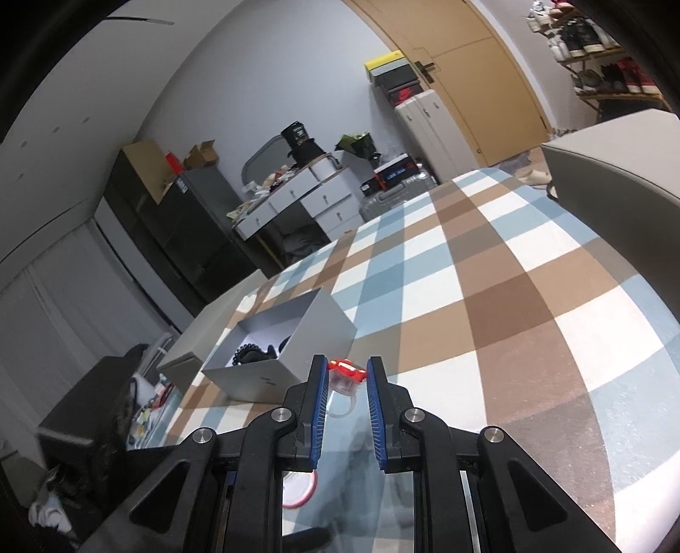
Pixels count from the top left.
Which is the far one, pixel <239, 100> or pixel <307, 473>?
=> Pixel <239, 100>
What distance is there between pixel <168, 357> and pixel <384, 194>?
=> 129.2 cm
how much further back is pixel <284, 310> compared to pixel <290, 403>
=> 21.7 cm
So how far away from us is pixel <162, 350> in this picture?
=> 149.4 cm
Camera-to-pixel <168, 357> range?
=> 69.1 cm
